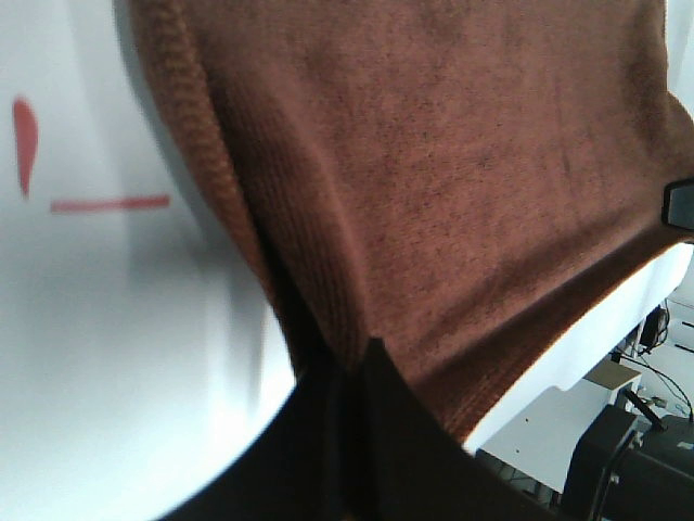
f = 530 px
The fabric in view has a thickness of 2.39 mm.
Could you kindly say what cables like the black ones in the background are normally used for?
Carrying power or signals.
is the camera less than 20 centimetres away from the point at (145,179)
Yes
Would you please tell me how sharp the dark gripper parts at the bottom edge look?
Blurry and out of focus.
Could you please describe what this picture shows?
A reddish-brown cloth lies draped over a white surface with red markings, with dark gripper parts at the bottom edge and some black equipment and cables in the lower right.
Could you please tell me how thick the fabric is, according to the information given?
The fabric is 2.39 mm thick.
